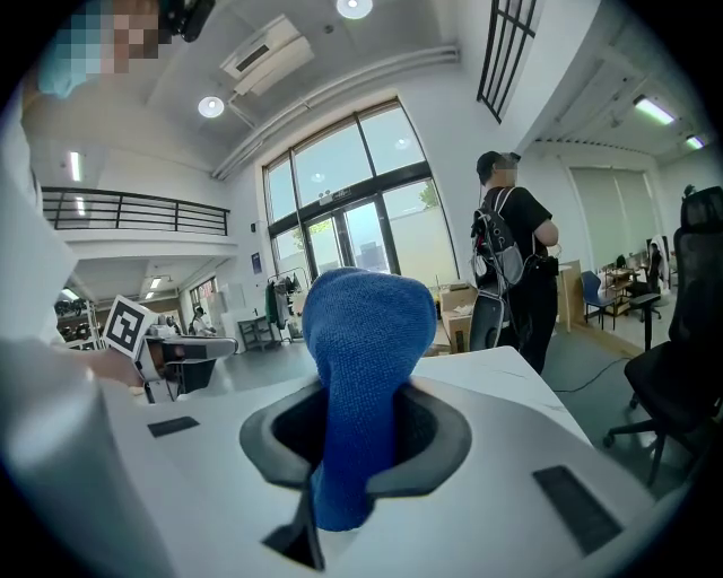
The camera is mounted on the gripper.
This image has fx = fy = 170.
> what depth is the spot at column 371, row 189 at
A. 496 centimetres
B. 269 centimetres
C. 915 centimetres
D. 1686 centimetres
B.
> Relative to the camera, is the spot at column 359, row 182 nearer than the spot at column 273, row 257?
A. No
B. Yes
B.
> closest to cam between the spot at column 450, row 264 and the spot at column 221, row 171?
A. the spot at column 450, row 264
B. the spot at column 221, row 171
A.
